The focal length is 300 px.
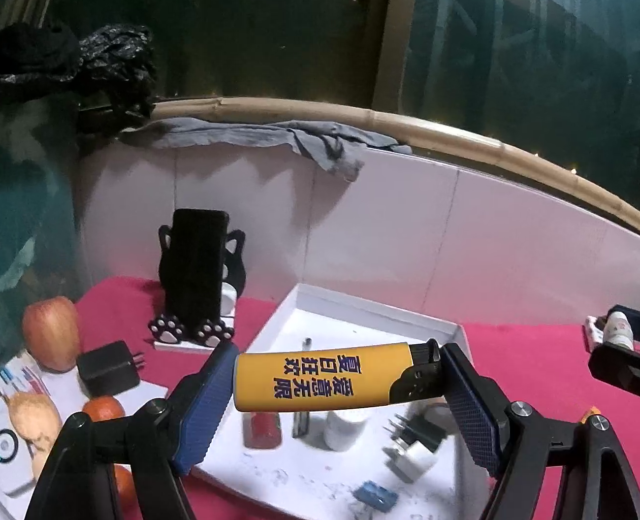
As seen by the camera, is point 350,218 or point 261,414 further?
point 350,218

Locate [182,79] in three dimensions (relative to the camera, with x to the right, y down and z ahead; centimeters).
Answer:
(-28.2, -36.8, 49.2)

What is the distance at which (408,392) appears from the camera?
0.098 metres

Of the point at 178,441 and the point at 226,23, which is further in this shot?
the point at 226,23

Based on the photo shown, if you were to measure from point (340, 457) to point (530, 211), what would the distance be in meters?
0.446

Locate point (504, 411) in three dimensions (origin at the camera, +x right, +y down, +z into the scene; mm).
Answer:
(51, 42, 65)

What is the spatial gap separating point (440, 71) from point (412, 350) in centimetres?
61.2

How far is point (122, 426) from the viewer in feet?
0.204

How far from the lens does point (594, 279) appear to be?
449 millimetres

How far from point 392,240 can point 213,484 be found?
36.8 centimetres

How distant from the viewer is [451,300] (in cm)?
46.1

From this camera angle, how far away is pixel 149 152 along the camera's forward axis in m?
0.363

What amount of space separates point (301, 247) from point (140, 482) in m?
0.387

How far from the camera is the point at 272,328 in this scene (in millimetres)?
369

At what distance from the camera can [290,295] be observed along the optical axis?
41.3 centimetres

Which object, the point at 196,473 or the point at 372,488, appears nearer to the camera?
the point at 196,473

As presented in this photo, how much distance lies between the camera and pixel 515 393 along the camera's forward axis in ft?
1.062

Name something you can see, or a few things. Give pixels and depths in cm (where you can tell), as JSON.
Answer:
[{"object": "white tray", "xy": [375, 316], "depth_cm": 42.7}, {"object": "cat-shaped stand", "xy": [195, 279], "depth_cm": 34.7}, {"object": "apple", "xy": [50, 334]}, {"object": "black charger", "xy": [108, 368], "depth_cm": 23.5}, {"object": "yellow lighter", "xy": [326, 376], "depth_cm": 10.1}]
